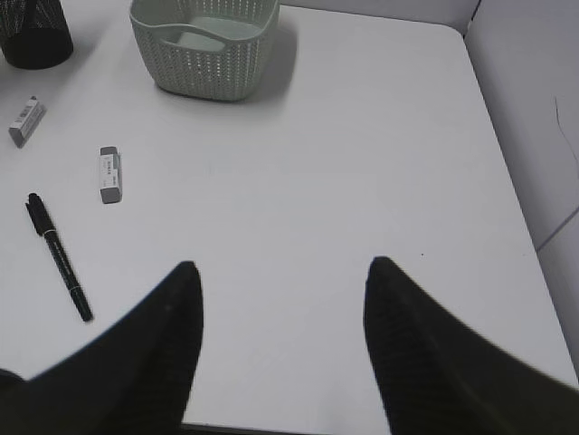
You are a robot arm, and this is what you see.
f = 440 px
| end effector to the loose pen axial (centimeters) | 21.3 |
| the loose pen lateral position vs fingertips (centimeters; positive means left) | +17.9 |
